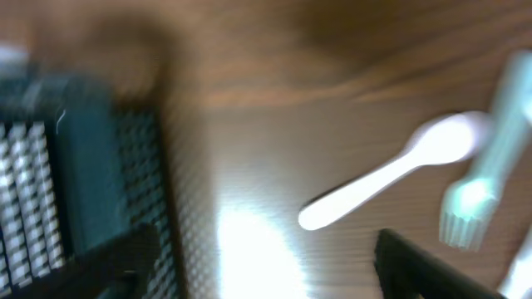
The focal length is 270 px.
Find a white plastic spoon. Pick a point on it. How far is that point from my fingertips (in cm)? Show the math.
Where the fingertips would meet: pixel (263, 247), depth ≈ 9.5 cm
White plastic spoon: pixel (447, 139), depth ≈ 21.4 cm
Forward = object depth - fingertip depth = 21.4 - 9.5 = 11.9 cm
Right of the fingertips ≈ 14.7 cm
Down from the fingertips ≈ -4.1 cm
Straight-line distance = √(forward² + right² + down²) = √(11.9² + 14.7² + (-4.1)²) = 19.4 cm
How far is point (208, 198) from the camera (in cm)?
24.5
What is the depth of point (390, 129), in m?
0.219
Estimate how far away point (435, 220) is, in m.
0.223
